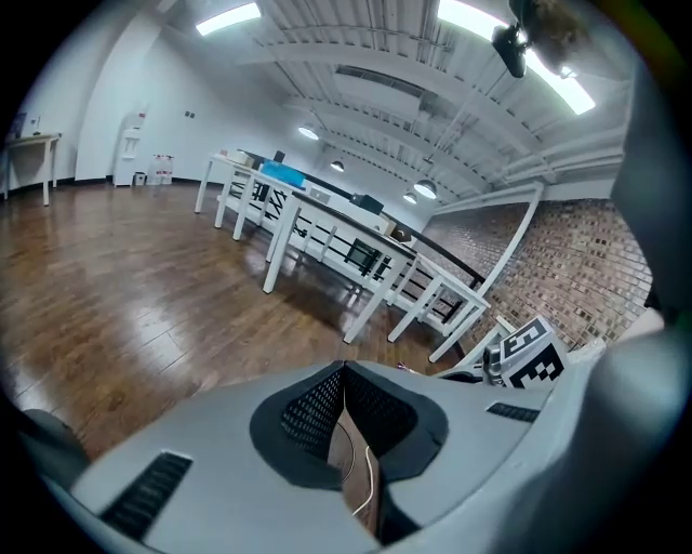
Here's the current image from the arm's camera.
**nearer the camera? the spot at (255, 355) or the spot at (383, 339)**
spot at (255, 355)

**Calculate the distance from the spot at (383, 339) to the spot at (255, 355). (in m) Digits only.**
1.04

**Does the spot at (360, 224) sit beyond the 0.34 meters mark from the camera? Return a boolean.**
True

**Estimate how far from the lens the spot at (349, 168) is. (in m) Digits only.**
4.98

**Estimate the camera's range to the spot at (345, 304). (in m) Digits only.**
1.57

